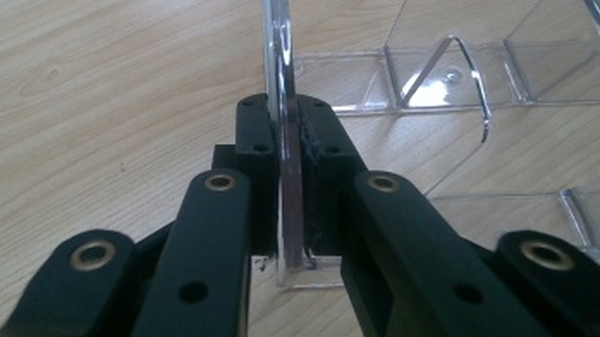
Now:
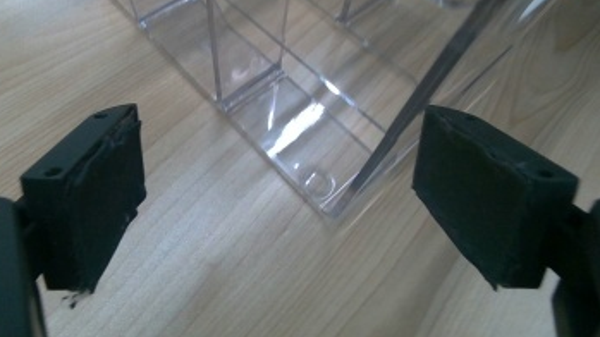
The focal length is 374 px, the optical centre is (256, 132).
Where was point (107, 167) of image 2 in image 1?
on the gripper
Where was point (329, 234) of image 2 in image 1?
hidden
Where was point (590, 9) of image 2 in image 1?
out of view
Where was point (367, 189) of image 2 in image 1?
hidden
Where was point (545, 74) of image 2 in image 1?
out of view
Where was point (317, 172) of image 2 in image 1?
hidden
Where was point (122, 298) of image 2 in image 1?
[339, 310]
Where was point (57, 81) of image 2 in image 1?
hidden
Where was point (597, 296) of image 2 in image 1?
on the gripper
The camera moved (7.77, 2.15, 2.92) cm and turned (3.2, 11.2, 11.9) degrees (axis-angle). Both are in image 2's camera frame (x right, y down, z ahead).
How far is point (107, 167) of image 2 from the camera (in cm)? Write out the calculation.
Same point in image 1: it moves with the camera, so can't triangulate
Estimated depth ~ 8.3 cm
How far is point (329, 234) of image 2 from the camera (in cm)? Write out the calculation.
Same point in image 1: hidden, so can't triangulate
Estimated depth ~ 16.8 cm
